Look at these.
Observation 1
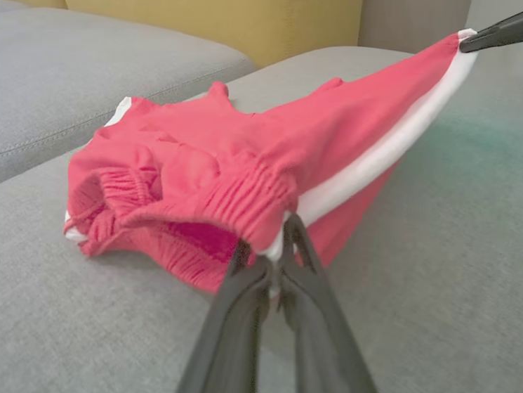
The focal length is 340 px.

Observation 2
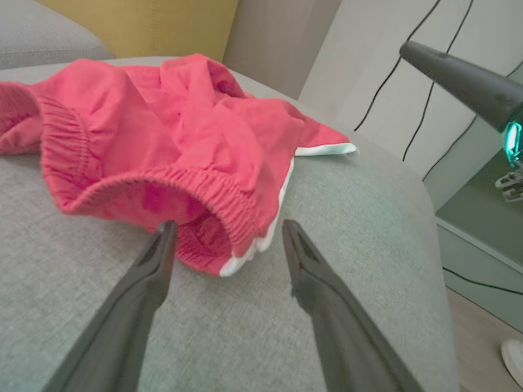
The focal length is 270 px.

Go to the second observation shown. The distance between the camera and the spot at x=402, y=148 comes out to 37.2 in.
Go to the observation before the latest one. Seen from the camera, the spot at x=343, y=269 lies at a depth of 8.1 in.
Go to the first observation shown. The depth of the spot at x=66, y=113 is 19.8 in.
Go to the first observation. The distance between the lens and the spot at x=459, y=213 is 9.6 in.
